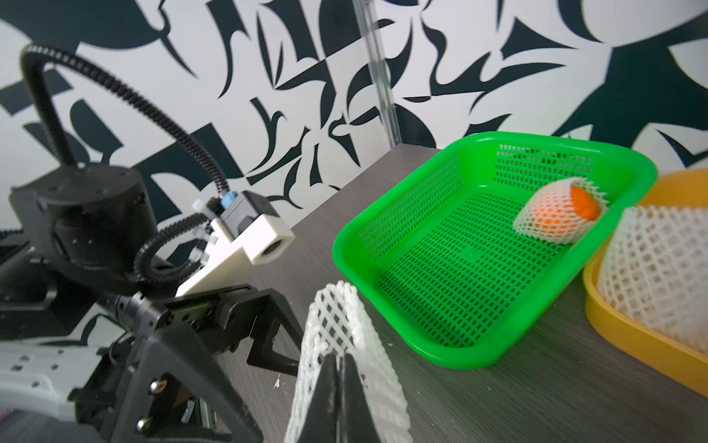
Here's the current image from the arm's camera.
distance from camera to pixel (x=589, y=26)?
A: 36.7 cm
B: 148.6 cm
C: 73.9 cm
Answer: A
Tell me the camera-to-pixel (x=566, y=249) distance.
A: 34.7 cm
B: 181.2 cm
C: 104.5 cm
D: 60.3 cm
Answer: A
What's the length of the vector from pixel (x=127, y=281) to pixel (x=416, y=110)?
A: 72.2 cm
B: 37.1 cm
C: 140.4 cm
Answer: A
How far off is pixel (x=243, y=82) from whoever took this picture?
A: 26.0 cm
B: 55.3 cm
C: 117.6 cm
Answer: B
